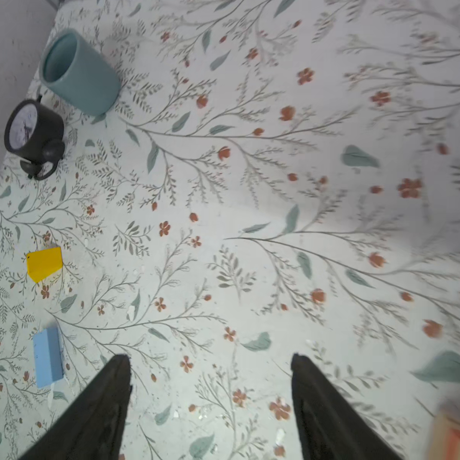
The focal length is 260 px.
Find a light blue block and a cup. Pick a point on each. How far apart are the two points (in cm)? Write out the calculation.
Light blue block: pixel (48, 358), depth ~ 31.6 cm
Cup: pixel (76, 72), depth ~ 31.6 cm
Difference across the image ~ 33.1 cm
Depth difference = 31.6 - 31.6 = 0.0 cm
Total distance = sqrt(difference across the image**2 + depth difference**2) = sqrt(33.1**2 + 0.0**2) = 33.1 cm
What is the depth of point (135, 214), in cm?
32.2
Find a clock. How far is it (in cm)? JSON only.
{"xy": [35, 127], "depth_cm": 38.0}
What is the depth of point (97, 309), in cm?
31.8
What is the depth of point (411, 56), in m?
0.226
